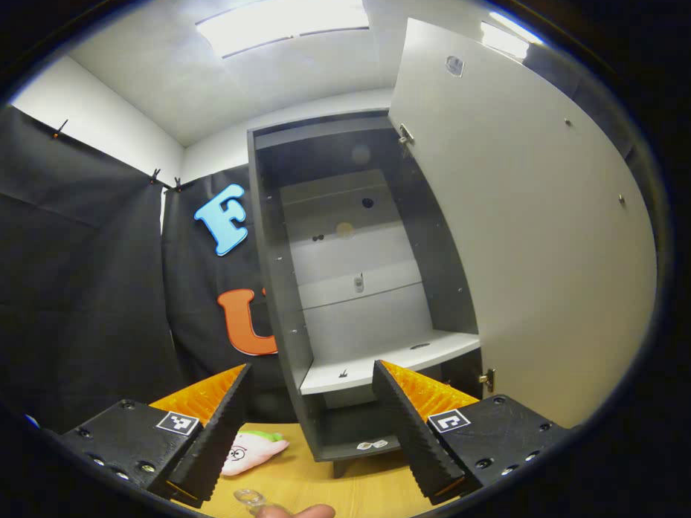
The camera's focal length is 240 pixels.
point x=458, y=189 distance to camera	0.356 m.
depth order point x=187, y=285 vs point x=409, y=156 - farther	Point x=187, y=285.
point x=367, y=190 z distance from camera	0.719 m.
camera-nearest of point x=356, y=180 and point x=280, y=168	Point x=280, y=168.
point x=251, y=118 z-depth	1.604 m.
